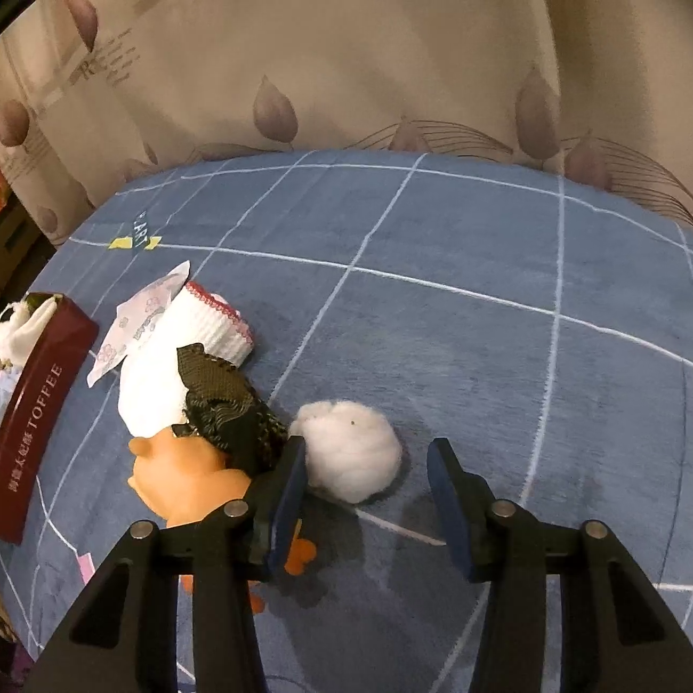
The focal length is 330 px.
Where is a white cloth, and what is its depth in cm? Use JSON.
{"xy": [153, 393], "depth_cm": 13.7}
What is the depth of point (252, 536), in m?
0.068
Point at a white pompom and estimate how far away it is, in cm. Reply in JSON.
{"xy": [352, 443], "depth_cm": 10.7}
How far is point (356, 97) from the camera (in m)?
0.235
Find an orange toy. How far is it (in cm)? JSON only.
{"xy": [183, 480], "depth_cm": 10.1}
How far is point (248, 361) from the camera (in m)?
0.174
